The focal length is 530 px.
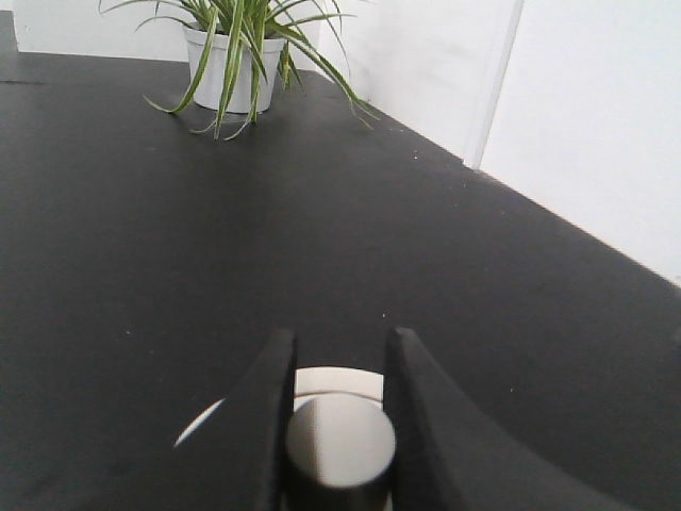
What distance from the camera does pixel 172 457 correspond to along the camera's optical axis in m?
0.070

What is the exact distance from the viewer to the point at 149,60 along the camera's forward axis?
4.075 feet

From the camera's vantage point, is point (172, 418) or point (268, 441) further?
point (172, 418)

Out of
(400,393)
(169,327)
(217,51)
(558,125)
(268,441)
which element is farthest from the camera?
(217,51)

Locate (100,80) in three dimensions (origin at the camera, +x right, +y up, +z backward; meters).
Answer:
(-0.458, 0.302, -1.022)

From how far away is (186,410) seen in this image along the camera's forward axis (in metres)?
0.339

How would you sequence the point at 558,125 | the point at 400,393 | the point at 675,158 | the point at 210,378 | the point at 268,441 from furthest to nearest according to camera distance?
the point at 558,125
the point at 675,158
the point at 210,378
the point at 400,393
the point at 268,441

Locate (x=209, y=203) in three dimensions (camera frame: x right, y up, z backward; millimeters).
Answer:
(-152, 39, -617)

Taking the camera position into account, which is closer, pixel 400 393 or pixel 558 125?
pixel 400 393

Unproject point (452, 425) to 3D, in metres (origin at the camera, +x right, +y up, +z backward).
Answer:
(0.017, -0.029, -0.080)

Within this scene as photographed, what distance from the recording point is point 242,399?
0.086 m

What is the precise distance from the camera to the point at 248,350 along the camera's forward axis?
40.0cm

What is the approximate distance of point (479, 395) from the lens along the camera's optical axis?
395mm

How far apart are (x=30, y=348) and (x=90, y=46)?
3.357ft

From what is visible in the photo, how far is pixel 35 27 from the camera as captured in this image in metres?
1.132

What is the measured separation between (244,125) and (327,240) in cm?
32.8

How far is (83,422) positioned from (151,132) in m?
0.558

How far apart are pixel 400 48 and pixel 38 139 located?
2.148 feet

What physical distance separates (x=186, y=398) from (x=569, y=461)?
10.11 inches

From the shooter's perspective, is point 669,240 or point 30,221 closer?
point 30,221

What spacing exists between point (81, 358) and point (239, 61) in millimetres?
576

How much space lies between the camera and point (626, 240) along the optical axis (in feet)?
2.020

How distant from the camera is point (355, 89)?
3.959 feet
